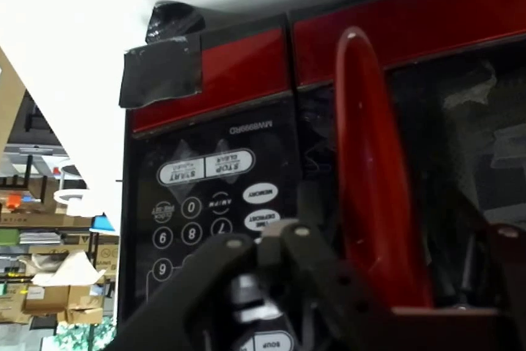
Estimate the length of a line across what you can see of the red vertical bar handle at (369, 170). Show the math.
Real span ≈ 2.5 cm
Edge pixels: (339, 177), (405, 164)
Span in pixels = √((405 - 339)² + (177 - 164)²) = 67 px
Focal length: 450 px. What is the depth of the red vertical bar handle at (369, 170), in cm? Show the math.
Distance from the camera = focal length × real span / span in pixels = 450 × 2.5 / 67 = 16.8 cm
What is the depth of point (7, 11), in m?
0.27
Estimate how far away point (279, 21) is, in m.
0.24
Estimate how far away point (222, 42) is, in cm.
24.5
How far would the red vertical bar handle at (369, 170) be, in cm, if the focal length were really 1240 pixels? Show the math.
Distance from the camera = focal length × real span / span in pixels = 1240 × 2.5 / 67 = 46.3 cm
